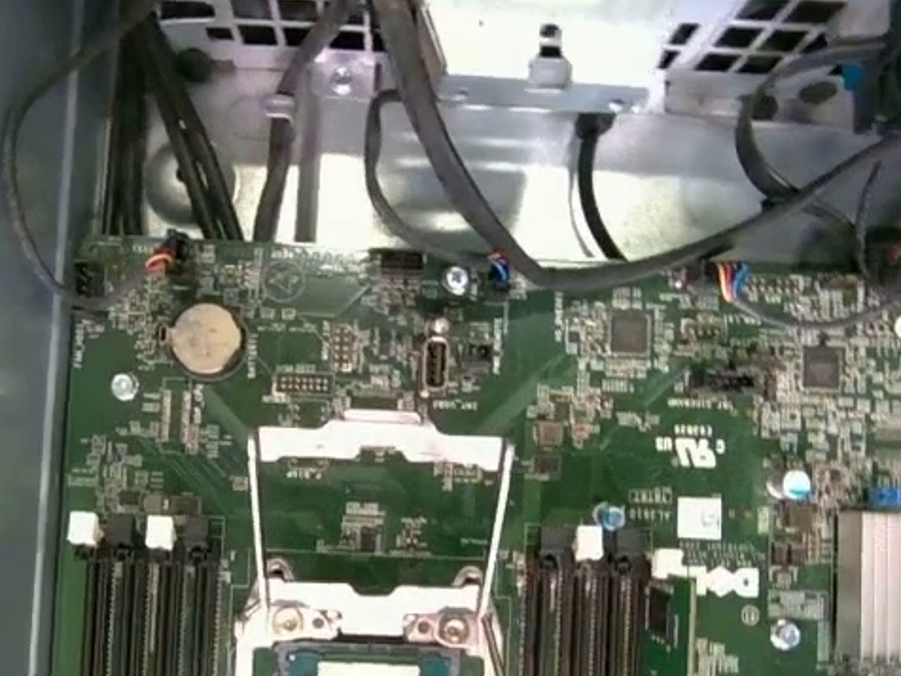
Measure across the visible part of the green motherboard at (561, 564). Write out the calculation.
Actual size ≈ 22.8 cm
Edges: (59, 564), (869, 564)
Size in the image = 869 − 59 = 810 px
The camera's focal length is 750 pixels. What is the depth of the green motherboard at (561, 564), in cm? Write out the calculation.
Distance from the camera = focal length × actual size ÷ size in the image = 750 × 22.8 ÷ 810 = 21.1 cm
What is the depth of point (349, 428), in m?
0.213
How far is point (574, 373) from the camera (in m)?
0.220
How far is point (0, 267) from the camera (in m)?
0.179
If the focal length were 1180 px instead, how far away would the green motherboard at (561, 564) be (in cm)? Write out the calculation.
Distance from the camera = focal length × actual size ÷ size in the image = 1180 × 22.8 ÷ 810 = 33.2 cm
